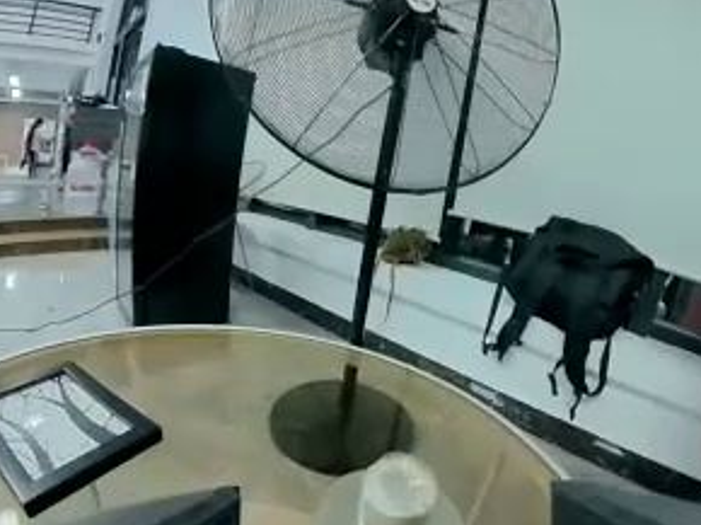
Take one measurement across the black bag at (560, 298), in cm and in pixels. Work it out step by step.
Real size ≈ 41.6 cm
Edge pixels: (511, 263), (611, 335)
Size in the image = √((611 − 511)² + (335 − 263)²) = 123 px
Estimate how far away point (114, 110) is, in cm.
299.1
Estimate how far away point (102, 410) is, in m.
0.249
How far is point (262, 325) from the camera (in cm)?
171.8
